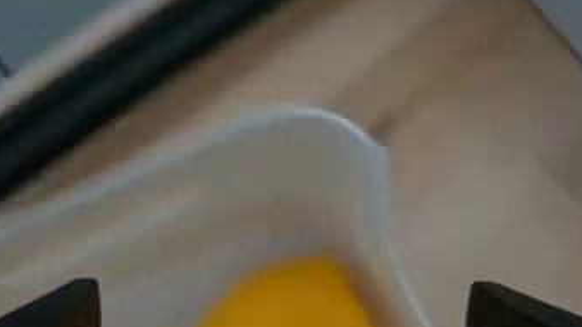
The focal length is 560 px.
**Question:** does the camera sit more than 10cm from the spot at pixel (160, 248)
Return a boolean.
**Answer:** true

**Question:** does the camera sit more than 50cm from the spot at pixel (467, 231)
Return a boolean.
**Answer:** false

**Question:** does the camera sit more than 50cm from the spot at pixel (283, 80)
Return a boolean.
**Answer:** false

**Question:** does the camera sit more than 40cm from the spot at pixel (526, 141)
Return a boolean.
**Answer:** false

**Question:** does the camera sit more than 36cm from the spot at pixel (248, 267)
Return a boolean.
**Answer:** false

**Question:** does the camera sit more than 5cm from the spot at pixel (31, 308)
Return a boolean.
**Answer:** true

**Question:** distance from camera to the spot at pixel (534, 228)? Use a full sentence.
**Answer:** The spot at pixel (534, 228) has a depth from the camera of 20.9cm.

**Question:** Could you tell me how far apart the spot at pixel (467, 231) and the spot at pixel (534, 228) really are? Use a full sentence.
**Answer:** Between the spot at pixel (467, 231) and the spot at pixel (534, 228), the distance is 2.5cm.

